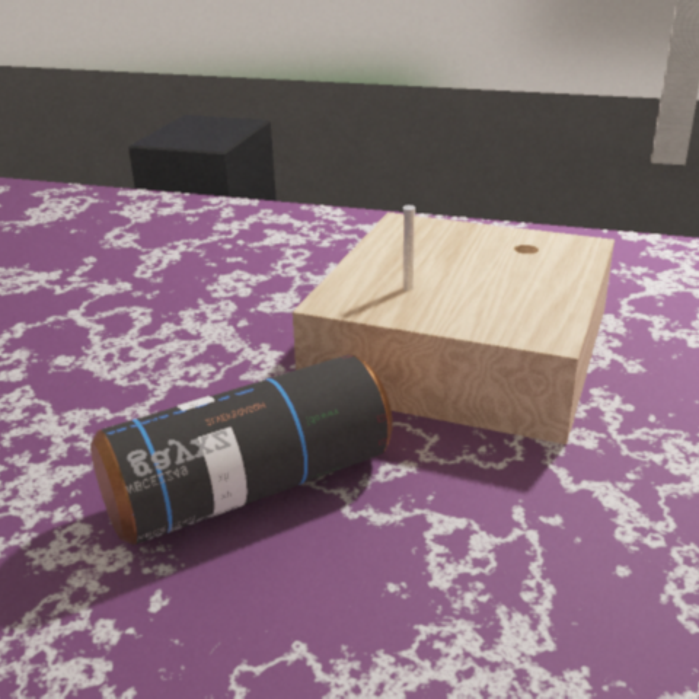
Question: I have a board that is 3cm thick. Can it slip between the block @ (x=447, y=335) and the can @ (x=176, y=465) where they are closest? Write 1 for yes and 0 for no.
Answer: 0

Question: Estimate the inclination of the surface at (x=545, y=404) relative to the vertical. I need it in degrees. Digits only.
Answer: 0

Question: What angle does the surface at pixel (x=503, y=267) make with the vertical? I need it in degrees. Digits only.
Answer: 90

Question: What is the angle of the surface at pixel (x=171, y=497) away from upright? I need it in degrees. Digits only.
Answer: 11

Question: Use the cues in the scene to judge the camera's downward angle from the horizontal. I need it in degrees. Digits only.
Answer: 30

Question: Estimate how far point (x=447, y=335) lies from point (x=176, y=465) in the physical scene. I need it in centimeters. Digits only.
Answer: 16

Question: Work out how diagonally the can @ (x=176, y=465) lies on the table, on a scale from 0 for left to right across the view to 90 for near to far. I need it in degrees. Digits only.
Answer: 29

